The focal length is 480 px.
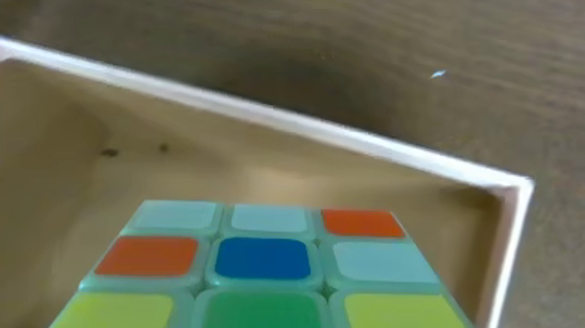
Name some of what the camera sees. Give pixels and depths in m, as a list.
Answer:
- multicoloured puzzle cube [265,318]: 0.068 m

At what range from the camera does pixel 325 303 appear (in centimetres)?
7.2

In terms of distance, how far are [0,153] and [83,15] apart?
13.6 centimetres

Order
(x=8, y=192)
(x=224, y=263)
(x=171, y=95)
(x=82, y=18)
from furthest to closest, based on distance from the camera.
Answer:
1. (x=82, y=18)
2. (x=8, y=192)
3. (x=171, y=95)
4. (x=224, y=263)

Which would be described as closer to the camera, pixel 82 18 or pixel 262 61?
pixel 262 61

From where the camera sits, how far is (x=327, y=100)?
255mm

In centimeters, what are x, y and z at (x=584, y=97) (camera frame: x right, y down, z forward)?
(13.8, -3.2, 24.1)

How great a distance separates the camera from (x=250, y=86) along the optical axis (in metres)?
0.262

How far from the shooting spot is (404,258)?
0.087m

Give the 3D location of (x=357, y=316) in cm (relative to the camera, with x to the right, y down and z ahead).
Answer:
(0.9, 2.2, 7.0)

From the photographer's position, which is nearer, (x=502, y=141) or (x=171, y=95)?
(x=171, y=95)

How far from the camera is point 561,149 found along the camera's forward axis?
0.236m

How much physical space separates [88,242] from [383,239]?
0.666 feet

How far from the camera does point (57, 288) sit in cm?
24.6

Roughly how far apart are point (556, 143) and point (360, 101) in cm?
9.3

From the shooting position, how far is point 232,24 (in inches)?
10.79

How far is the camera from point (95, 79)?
16.7 centimetres

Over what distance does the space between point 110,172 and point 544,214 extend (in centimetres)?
21.6
